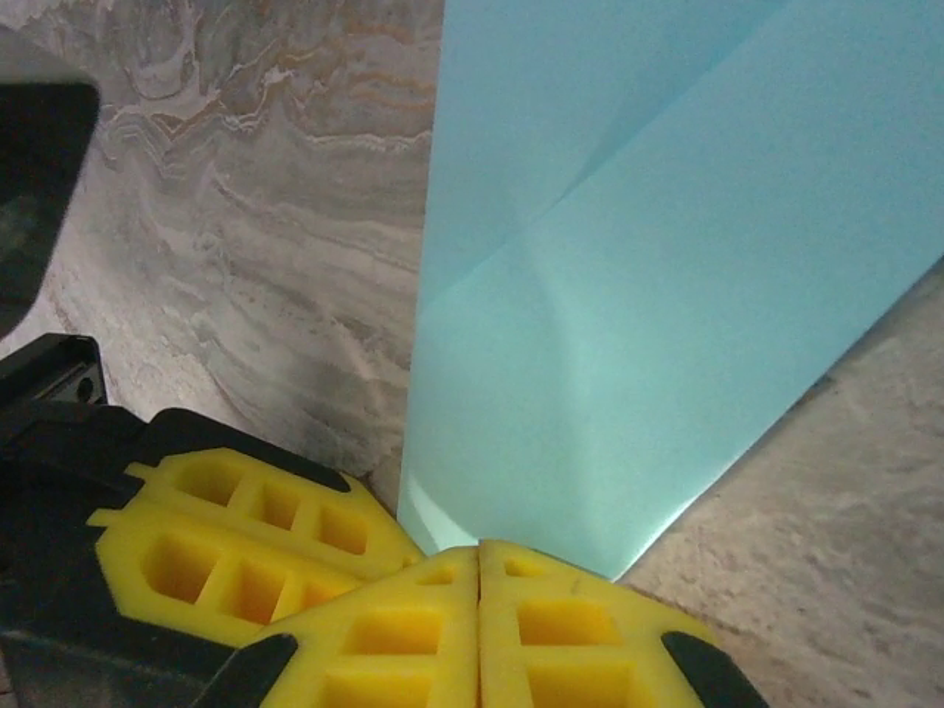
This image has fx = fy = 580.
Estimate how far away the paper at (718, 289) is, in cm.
8.5
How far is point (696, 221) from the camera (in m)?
0.071
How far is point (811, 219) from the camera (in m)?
0.062
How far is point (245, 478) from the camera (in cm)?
10.5
